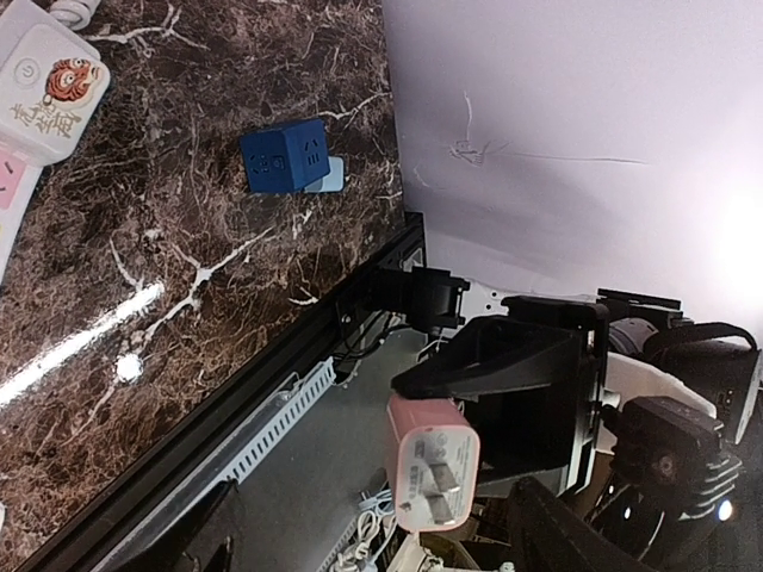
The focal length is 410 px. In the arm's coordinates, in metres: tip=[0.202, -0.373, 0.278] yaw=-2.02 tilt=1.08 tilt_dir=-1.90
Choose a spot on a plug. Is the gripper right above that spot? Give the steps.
Plug: at (433, 464)
Going straight down, the gripper lands at: (35, 317)
Error right in the image ~ 0.034 m
Error up in the image ~ -0.013 m
Image right, in the arm's axes = (cos(yaw), sin(yaw)) = (cos(-2.02), sin(-2.02)) = (-0.434, -0.901)
Image up, in the arm's axes = (-sin(yaw), cos(yaw)) = (0.901, -0.434)
Move = error right * image right + error up * image up = 0.034 * (-0.434, -0.901) + (-0.013) * (0.901, -0.434) = (-0.026, -0.025) m
Target = tip + move = (0.202, -0.373) + (-0.026, -0.025) = (0.176, -0.398) m
Length of the move = sqrt((-0.026)**2 + (-0.025)**2) = 0.036 m
Lined up (within 0.02 m)? 0.036 >= 0.02, so no
